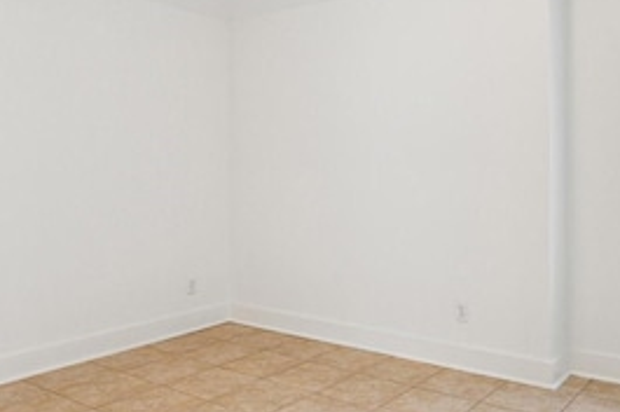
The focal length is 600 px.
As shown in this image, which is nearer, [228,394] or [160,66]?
[228,394]

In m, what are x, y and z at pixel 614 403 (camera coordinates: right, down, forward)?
(1.71, 1.10, 3.19)

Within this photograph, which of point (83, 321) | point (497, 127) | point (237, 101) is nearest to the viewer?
point (497, 127)

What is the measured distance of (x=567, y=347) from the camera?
3631 mm

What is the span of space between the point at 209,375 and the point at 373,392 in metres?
1.09

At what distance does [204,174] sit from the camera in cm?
508

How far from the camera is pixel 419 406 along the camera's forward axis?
3.31m

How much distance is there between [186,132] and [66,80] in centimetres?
101

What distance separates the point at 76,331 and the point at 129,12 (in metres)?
2.29

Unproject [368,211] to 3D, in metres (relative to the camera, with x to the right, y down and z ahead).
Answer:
(0.46, 0.04, 4.35)

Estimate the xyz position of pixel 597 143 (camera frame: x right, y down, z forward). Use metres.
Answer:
(1.80, -0.39, 3.50)

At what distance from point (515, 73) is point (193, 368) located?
9.28 feet

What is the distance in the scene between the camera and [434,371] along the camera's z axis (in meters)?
3.86

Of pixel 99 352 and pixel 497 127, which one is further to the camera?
pixel 99 352

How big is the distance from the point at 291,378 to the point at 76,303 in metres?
1.59

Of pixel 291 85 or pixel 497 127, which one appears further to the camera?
pixel 291 85

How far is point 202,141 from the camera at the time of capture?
5.05 metres

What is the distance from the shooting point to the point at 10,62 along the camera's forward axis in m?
3.92

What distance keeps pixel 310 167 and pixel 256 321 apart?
4.60 ft

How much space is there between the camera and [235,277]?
5.29m

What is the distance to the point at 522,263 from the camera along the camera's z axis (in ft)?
11.7

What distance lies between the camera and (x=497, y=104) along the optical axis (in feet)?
11.9

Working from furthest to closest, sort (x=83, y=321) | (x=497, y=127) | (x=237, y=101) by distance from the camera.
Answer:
1. (x=237, y=101)
2. (x=83, y=321)
3. (x=497, y=127)
